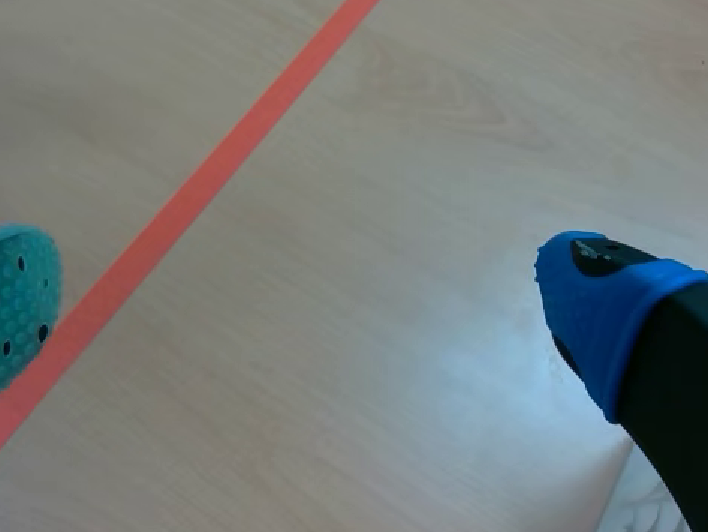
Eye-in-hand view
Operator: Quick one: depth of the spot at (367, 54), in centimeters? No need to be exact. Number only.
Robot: 39
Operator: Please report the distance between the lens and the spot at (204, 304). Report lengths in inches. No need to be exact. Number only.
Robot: 12
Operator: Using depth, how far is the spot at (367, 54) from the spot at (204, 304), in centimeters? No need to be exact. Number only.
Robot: 20
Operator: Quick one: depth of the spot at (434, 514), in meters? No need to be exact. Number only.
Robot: 0.28
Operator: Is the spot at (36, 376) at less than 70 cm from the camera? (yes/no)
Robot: Yes
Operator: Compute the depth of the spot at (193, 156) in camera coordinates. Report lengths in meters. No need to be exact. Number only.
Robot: 0.35
